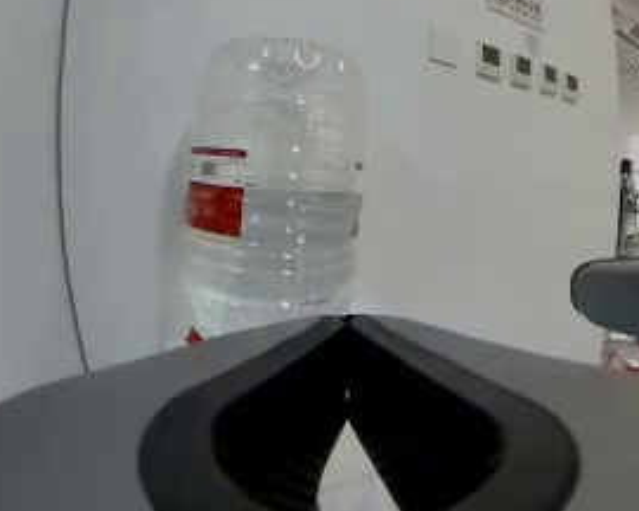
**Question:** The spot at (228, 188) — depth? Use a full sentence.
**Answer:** The distance between the camera and the spot at (228, 188) comes out to 415 millimetres.

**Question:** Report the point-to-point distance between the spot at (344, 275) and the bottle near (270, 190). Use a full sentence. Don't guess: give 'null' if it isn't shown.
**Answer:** distance from the spot at (344, 275) to the bottle near (270, 190) is roughly 171 millimetres

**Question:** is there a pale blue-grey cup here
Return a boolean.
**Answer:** false

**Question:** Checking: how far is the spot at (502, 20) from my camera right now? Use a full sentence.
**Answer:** From the lens, the spot at (502, 20) is about 773 millimetres away.

